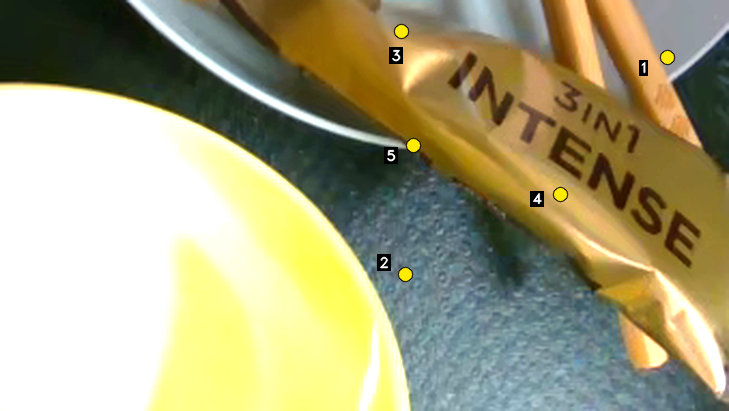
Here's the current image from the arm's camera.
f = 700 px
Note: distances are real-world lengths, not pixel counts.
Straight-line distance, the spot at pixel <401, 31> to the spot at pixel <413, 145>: 0.02 m.
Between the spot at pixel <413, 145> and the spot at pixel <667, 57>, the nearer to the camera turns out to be the spot at pixel <413, 145>.
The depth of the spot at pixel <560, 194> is 0.12 m.
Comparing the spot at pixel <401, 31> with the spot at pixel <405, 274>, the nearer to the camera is the spot at pixel <401, 31>.
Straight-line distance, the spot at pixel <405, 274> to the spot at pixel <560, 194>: 0.06 m.
